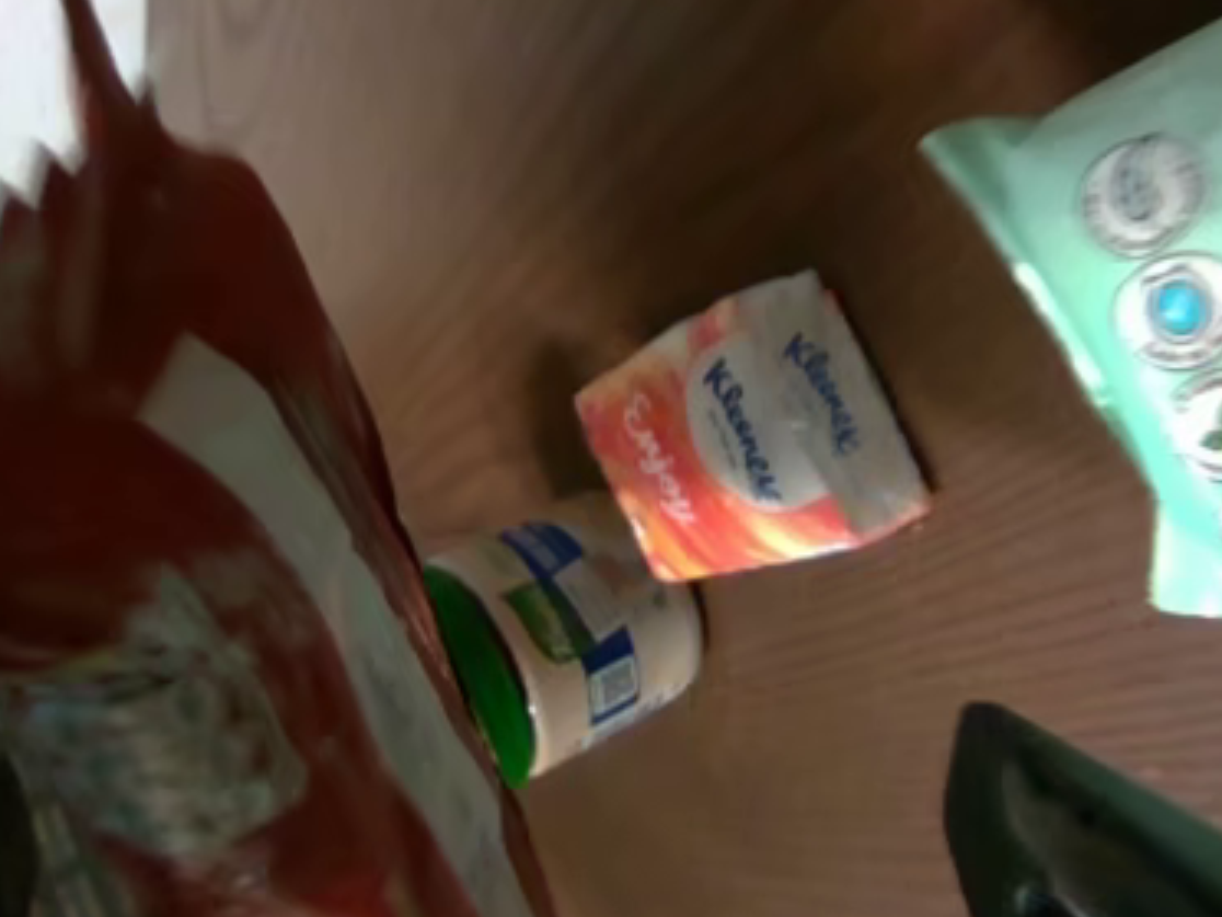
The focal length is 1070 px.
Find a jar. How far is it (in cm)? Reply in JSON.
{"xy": [566, 629], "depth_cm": 27.1}
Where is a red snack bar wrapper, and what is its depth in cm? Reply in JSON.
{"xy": [165, 543], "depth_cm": 5.3}
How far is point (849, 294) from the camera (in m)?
0.209
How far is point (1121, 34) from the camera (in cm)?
14.9
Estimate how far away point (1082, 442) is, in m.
0.175
